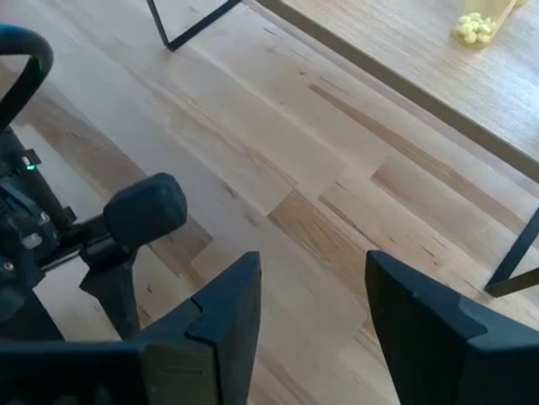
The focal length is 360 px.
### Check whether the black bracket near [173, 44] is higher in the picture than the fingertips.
Yes.

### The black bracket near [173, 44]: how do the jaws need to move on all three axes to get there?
Approximately 13.7cm to the left, 7.9cm up and 34.7cm forward.

